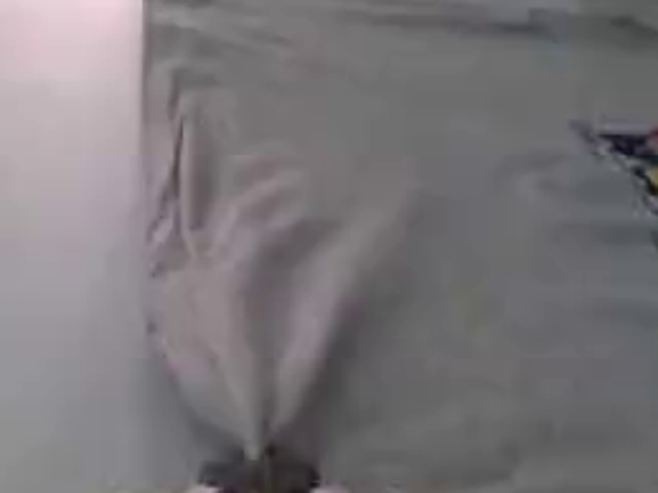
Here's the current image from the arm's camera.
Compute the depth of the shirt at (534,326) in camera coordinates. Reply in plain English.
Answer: The depth at the shirt at (534,326) is 0.359 metres.
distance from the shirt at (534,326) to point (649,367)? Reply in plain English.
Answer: Measured in 3D, the distance from the shirt at (534,326) to point (649,367) is 0.047 metres.
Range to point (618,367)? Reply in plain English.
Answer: Measured from the camera, point (618,367) is 0.352 metres away.
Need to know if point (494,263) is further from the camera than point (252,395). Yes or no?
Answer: yes
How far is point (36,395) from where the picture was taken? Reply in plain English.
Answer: The camera is separated from point (36,395) by 0.271 metres.
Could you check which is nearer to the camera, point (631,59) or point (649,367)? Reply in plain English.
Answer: Between point (631,59) and point (649,367), the one closer to the camera is point (649,367).
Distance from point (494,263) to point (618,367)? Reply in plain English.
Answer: Measured in 3D, the distance from point (618,367) to point (494,263) is 0.069 metres.
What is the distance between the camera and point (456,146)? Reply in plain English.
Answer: Seen from the camera, point (456,146) lies at a depth of 0.468 metres.
